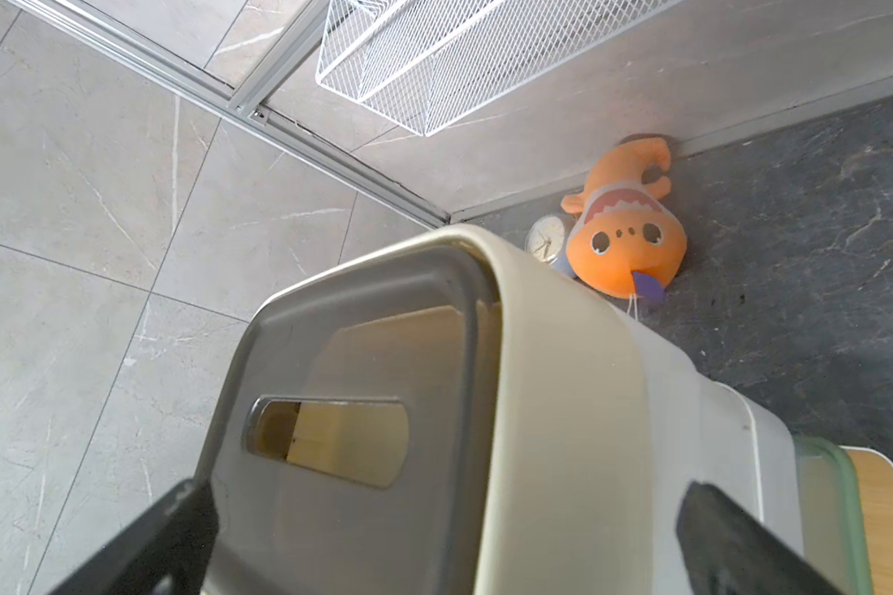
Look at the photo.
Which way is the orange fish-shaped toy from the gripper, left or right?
right
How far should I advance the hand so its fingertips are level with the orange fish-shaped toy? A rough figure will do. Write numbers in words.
fifteen inches
